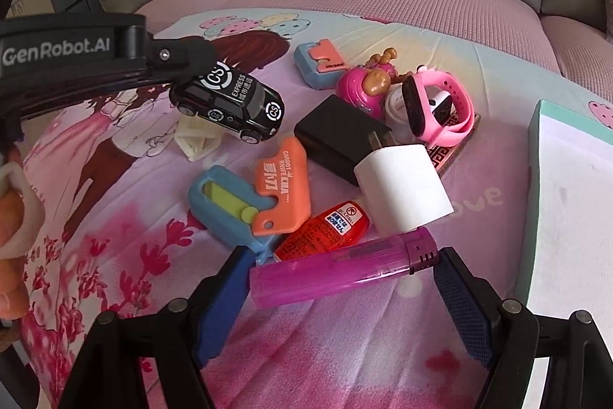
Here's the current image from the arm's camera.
1. Were the car at (x=229, y=102) swapped with the purple lighter at (x=337, y=269), would the car at (x=229, y=102) move toward the left side of the frame?
no
2. In standard image coordinates, where y grows downward, which of the car at (x=229, y=102) or the purple lighter at (x=337, y=269) has the smaller y value?
the car
3. Cropping steadily from the right border, which object starts losing pixels first: the purple lighter at (x=337, y=269) or the car at (x=229, y=102)?
the purple lighter
